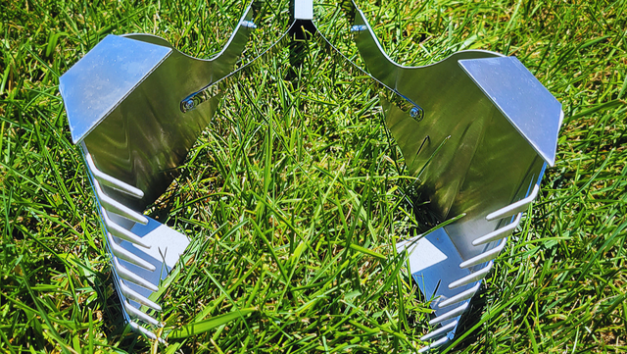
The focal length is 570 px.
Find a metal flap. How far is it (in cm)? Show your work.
Pixel: (106, 79)
Endpoints: (68, 116), (149, 43)
Apparent size = sqrt((149 - 68)^2 + (116 - 43)^2) = 109 px
Actual size: about 7.0 cm
Depth = focal length * actual size / apparent size = 570 * 7.0 / 109 = 36.6 cm
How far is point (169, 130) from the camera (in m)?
0.44
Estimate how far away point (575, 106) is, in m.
0.53
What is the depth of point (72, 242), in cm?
44.0
